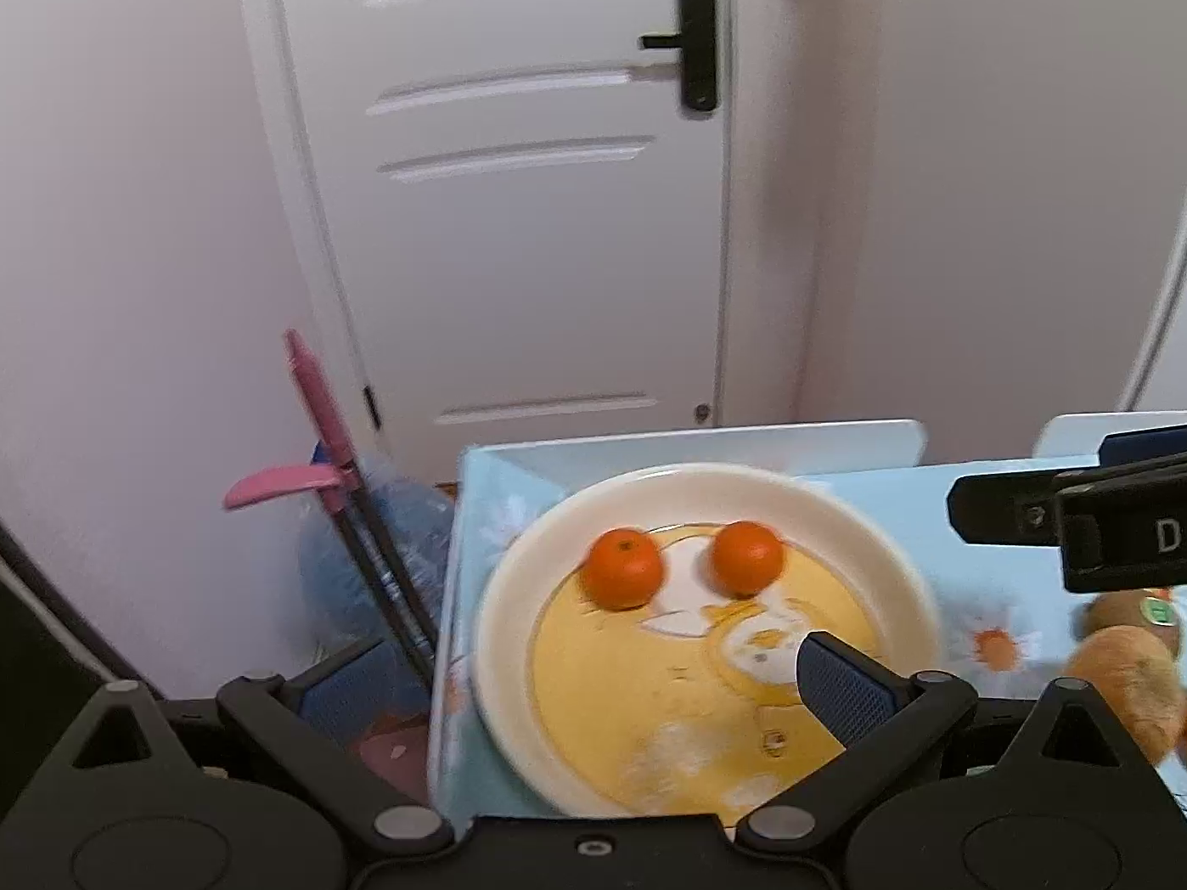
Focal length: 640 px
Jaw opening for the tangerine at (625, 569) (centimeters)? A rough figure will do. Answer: Approximately 4 centimeters.
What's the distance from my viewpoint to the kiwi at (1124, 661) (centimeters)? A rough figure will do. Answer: It's 19 centimeters away.
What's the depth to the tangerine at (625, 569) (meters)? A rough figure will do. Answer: About 0.28 meters from the camera.
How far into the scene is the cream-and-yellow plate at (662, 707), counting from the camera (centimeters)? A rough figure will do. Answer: Approximately 26 centimeters.
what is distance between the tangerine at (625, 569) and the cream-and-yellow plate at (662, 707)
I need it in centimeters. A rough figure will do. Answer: It comes to 6 centimeters.
